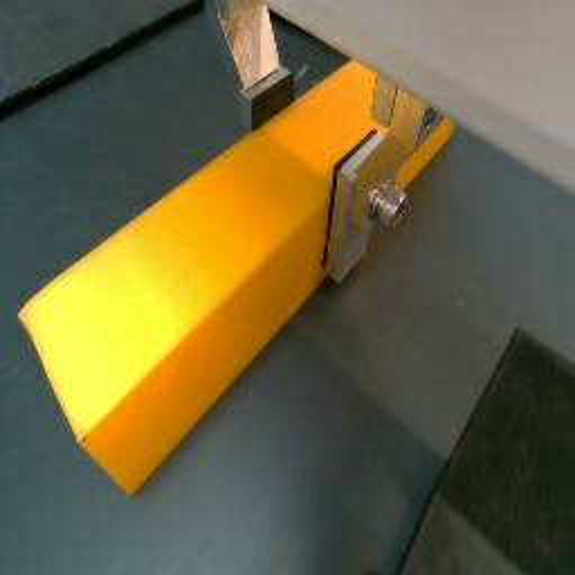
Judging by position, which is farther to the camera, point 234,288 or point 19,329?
point 19,329

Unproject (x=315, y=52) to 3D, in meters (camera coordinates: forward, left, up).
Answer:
(0.250, -0.025, 0.127)

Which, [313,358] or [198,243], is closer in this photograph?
[198,243]

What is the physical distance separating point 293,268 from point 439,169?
0.109 metres

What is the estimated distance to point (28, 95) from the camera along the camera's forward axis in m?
0.222

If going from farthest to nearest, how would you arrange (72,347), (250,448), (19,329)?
(19,329) > (250,448) > (72,347)

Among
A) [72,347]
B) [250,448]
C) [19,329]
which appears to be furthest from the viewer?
[19,329]

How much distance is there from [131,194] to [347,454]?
13.8 cm

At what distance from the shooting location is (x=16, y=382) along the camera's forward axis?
0.126 meters

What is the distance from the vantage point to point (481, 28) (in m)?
0.046

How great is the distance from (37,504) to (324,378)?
0.095m

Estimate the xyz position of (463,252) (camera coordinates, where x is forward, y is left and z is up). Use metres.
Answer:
(0.152, -0.080, 0.012)

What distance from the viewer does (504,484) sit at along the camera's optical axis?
89 mm

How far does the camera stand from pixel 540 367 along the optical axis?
8.4cm

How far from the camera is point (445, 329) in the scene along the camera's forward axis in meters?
0.133

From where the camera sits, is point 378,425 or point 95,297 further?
point 378,425

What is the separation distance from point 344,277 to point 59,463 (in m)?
0.113

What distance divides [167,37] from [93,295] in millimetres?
231

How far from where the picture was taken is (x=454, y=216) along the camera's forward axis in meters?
0.164

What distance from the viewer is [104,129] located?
0.677ft

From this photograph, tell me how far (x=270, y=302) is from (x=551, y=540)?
3.41 inches

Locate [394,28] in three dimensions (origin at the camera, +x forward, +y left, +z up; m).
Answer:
(0.054, -0.018, 0.031)

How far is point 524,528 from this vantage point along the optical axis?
87 mm
